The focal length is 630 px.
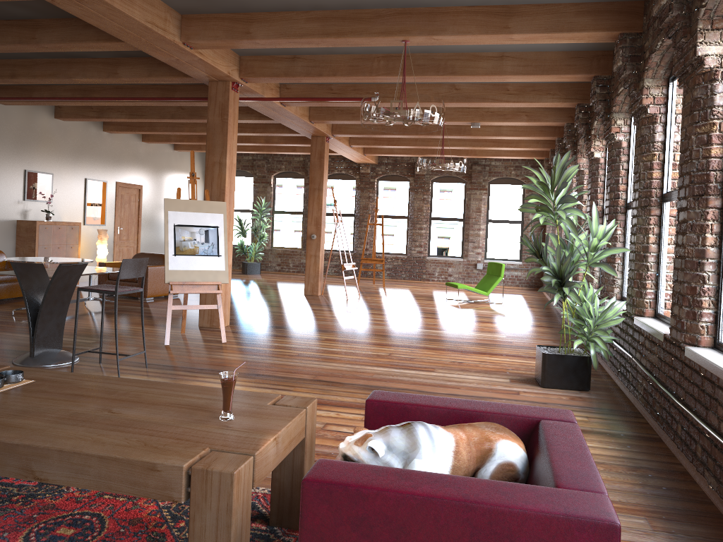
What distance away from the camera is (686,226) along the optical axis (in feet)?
13.0

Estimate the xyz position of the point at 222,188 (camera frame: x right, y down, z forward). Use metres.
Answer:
(-1.73, -0.66, 7.78)

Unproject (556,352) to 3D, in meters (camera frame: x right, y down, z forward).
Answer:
(1.78, 1.01, 5.70)

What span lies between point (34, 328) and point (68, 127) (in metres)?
7.67

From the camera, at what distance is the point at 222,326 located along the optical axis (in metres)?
6.92

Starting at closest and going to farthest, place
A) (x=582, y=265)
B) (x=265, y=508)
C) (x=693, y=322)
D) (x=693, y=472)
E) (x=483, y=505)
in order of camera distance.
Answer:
(x=483, y=505) < (x=265, y=508) < (x=693, y=472) < (x=693, y=322) < (x=582, y=265)

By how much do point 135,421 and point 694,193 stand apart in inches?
137

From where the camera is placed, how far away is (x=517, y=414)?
2527mm

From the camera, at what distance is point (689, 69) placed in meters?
4.08

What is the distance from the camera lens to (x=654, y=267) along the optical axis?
207 inches

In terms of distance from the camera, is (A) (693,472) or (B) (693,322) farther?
(B) (693,322)

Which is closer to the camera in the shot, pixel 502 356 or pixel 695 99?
pixel 695 99

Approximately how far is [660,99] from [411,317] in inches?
207

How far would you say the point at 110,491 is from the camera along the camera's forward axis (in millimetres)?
2010

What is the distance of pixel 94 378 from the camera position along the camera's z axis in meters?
2.96

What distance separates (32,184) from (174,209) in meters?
5.69

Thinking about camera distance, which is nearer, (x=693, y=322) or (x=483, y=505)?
(x=483, y=505)

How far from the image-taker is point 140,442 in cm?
213

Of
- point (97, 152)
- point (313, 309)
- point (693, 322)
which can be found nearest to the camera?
point (693, 322)

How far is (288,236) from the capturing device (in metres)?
17.5

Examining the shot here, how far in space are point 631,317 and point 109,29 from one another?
543cm

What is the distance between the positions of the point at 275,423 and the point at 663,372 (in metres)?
3.10

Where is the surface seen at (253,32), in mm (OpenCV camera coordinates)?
(-1060, -2048, 6119)
